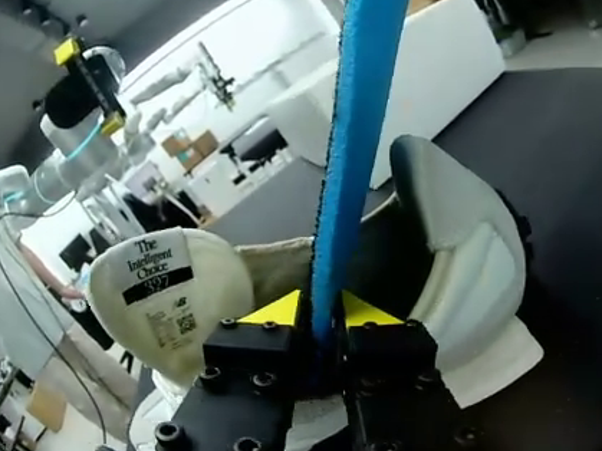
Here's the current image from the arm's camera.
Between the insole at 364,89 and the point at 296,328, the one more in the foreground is the insole at 364,89.
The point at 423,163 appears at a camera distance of 125 mm.
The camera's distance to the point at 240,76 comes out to 4135 mm.
